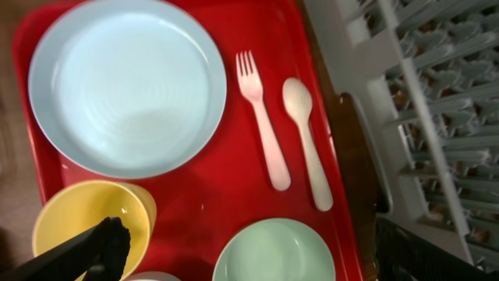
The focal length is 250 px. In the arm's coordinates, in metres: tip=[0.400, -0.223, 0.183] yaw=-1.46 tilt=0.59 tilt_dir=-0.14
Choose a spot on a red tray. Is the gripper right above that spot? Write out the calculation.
Red tray: pixel (215, 195)
Where the gripper would land: (221, 191)
Offset right in the image ≈ -0.006 m
Offset up in the image ≈ -0.004 m
Image right, in the arm's axes = (cos(yaw), sin(yaw)) = (cos(-1.46), sin(-1.46)) = (0.111, -0.994)
Image up, in the arm's axes = (-sin(yaw), cos(yaw)) = (0.994, 0.111)
Move = offset right · image right + offset up · image up = -0.006 · (0.111, -0.994) + (-0.004) · (0.994, 0.111) = (-0.005, 0.006) m
Goal = tip + move = (0.400, -0.223) + (-0.005, 0.006) = (0.395, -0.217) m
Length of the move = √((-0.005)² + 0.006²) = 0.008 m
Lined up (within 0.02 m)? 0.008 < 0.02, so yes
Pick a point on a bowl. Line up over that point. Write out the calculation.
Bowl: pixel (92, 200)
Where the gripper would land: (221, 191)
Offset right in the image ≈ -0.112 m
Offset up in the image ≈ -0.004 m
Image right, in the arm's axes = (cos(yaw), sin(yaw)) = (cos(-1.46), sin(-1.46)) = (0.111, -0.994)
Image up, in the arm's axes = (-sin(yaw), cos(yaw)) = (0.994, 0.111)
Move = offset right · image right + offset up · image up = -0.112 · (0.111, -0.994) + (-0.004) · (0.994, 0.111) = (-0.016, 0.111) m
Goal = tip + move = (0.400, -0.223) + (-0.016, 0.111) = (0.384, -0.112) m
Length of the move = √((-0.016)² + 0.111²) = 0.112 m
Lined up before moving (within 0.02 m)? 0.112 ≥ 0.02, so no
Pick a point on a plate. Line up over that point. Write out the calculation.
Plate: pixel (127, 83)
Where the gripper would land: (221, 191)
Offset right in the image ≈ -0.101 m
Offset up in the image ≈ 0.114 m
Image right, in the arm's axes = (cos(yaw), sin(yaw)) = (cos(-1.46), sin(-1.46)) = (0.111, -0.994)
Image up, in the arm's axes = (-sin(yaw), cos(yaw)) = (0.994, 0.111)
Move = offset right · image right + offset up · image up = -0.101 · (0.111, -0.994) + 0.114 · (0.994, 0.111) = (0.102, 0.113) m
Goal = tip + move = (0.400, -0.223) + (0.102, 0.113) = (0.502, -0.110) m
Length of the move = √(0.102² + 0.113²) = 0.152 m
Lined up before moving (within 0.02 m)? 0.152 ≥ 0.02, so no
